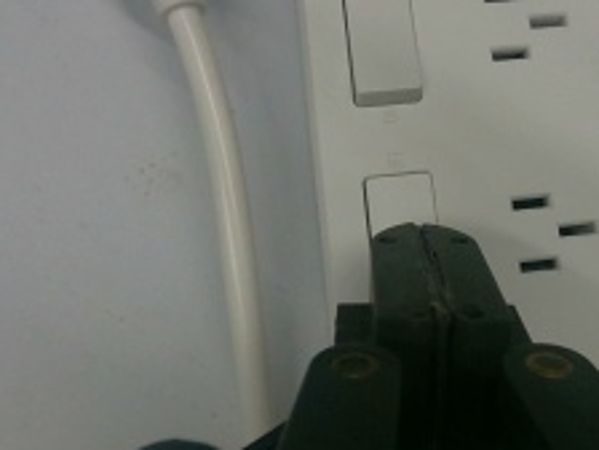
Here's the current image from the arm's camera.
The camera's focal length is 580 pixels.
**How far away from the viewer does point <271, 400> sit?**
12.4 centimetres

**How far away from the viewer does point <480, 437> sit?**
7.5 centimetres

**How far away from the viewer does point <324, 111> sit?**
11.8 centimetres

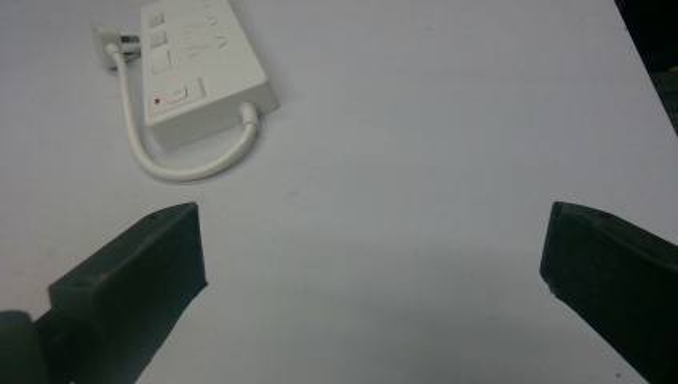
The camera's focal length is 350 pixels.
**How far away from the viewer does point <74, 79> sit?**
33.4 centimetres

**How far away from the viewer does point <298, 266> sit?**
16.8 centimetres

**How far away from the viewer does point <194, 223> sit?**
8.6 centimetres

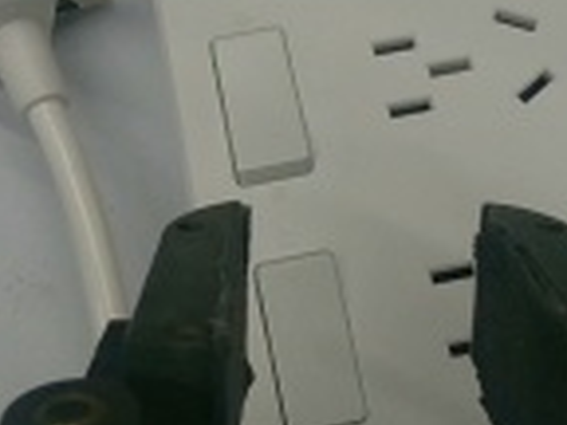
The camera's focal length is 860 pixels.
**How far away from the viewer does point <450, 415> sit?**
13.9 centimetres

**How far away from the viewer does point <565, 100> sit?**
15.4 centimetres

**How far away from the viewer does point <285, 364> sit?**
14.2 centimetres

